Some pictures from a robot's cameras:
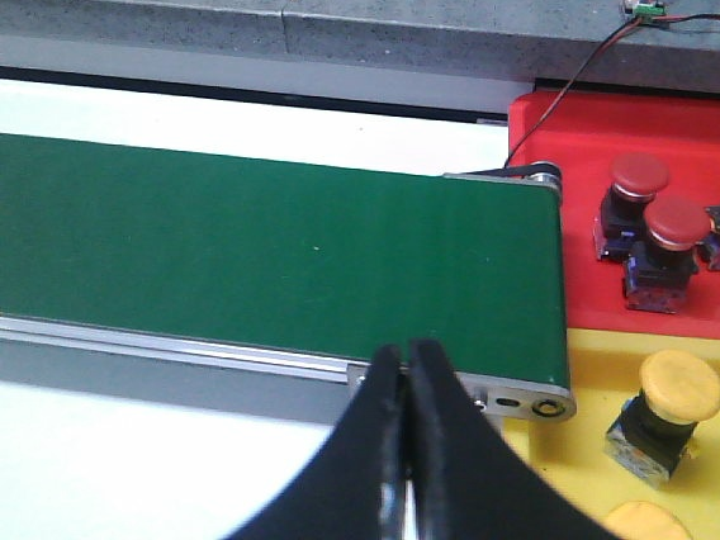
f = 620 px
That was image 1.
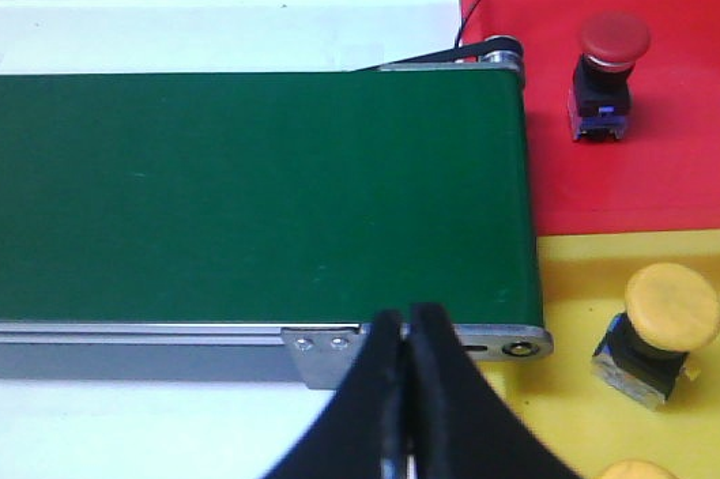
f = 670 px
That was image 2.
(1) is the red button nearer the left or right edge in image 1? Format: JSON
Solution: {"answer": "right"}
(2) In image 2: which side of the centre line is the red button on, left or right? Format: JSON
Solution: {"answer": "right"}
